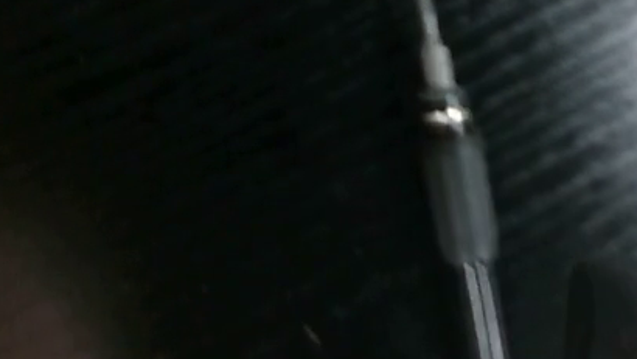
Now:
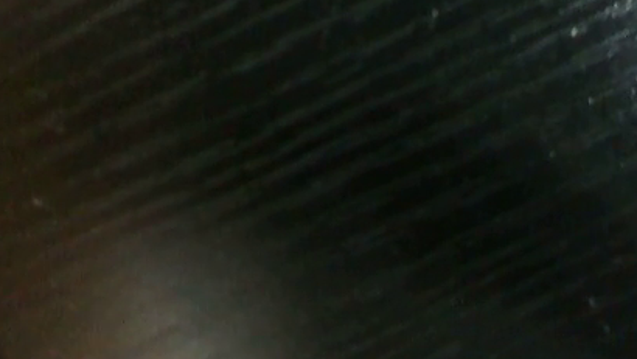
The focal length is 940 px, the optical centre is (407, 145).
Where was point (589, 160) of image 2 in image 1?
[292, 26]
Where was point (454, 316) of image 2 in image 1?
[198, 146]
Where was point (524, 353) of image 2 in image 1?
[253, 176]
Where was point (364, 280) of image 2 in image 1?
[126, 117]
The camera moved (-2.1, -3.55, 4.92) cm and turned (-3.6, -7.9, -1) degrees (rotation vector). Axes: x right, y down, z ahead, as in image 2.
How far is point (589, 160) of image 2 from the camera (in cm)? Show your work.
Match in image 1: (292, 26)
Lens distortion: small
With the camera's turn undone = (292, 26) rotated by (3.6, 7.9, 1) degrees = (424, -34)
Disparity in y = -34 - 160 = -194 px
Pixels from centre = -34 - 145 = -179 px
Depth = (focal length · move down - pixels from centre · move ahead) / disparity = (940 · (-3.55) - (-179) · 4.92) / (-194) = (-3337 - (-880.68)) / (-194) = -2456.32 / (-194) = 12.7 cm
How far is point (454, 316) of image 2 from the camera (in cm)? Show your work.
Match in image 1: (198, 146)
Lens distortion: small
With the camera's turn undone = (198, 146) rotated by (3.6, 7.9, 1) degrees = (331, 85)
Disparity in y = 85 - 316 = -231 px
Pixels from centre = 85 - 145 = -60 px
Depth = (focal length · move down - pixels from centre · move ahead) / disparity = (940 · (-3.55) - (-60) · 4.92) / (-231) = (-3337 - (-295.2)) / (-231) = -3041.8 / (-231) = 13.2 cm
